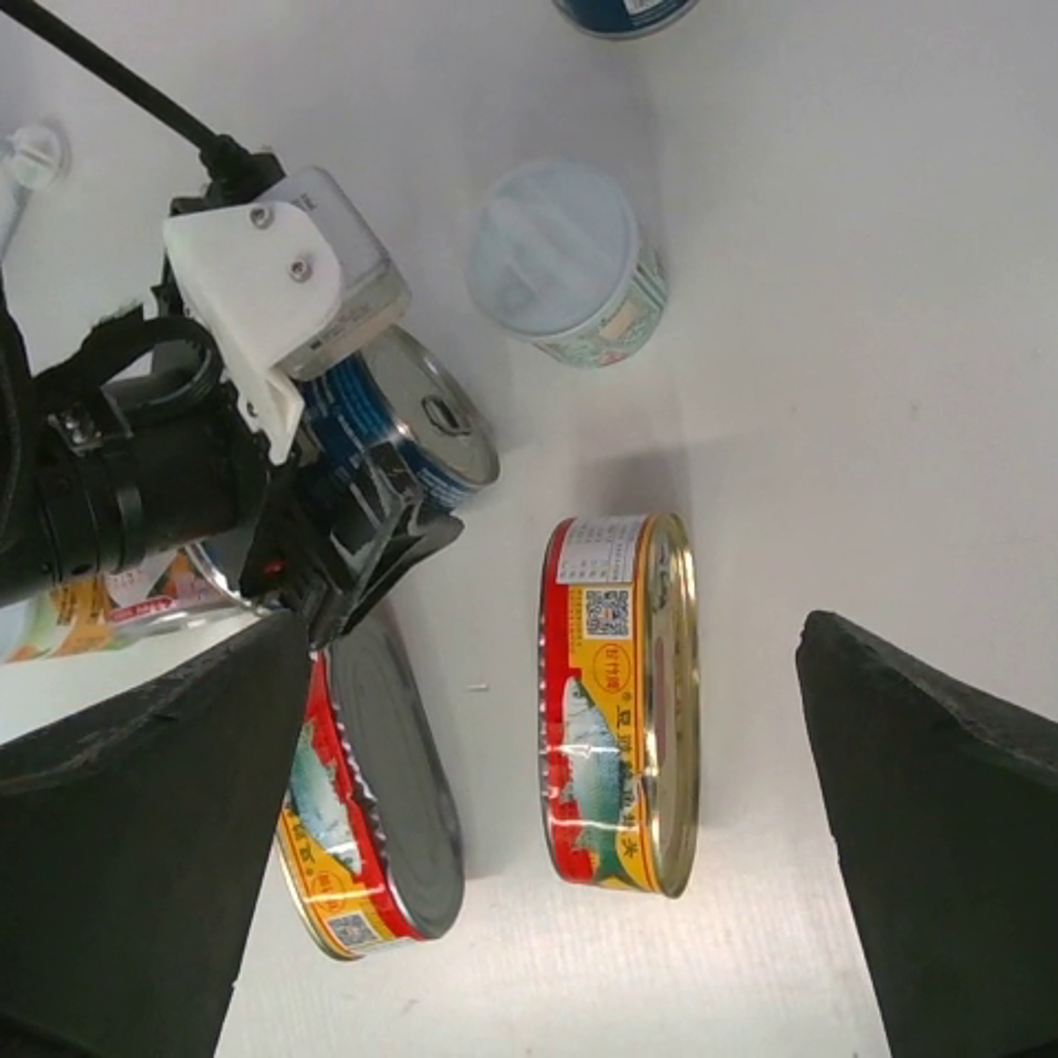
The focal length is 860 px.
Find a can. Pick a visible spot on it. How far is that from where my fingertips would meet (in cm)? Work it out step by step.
Where the fingertips would meet: at (551, 626), depth ≈ 14.9 cm
Can: at (622, 765), depth ≈ 30.4 cm
Forward = object depth − fingertip depth = 30.4 − 14.9 = 15.5 cm
Right of the fingertips ≈ 2.3 cm
Down from the fingertips ≈ 6.7 cm
Distance = √(forward² + right² + down²) = √(15.5² + 2.3² + 6.7²) = 17.0 cm
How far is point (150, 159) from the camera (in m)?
0.471
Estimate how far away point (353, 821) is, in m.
0.340
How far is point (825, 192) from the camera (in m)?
0.354
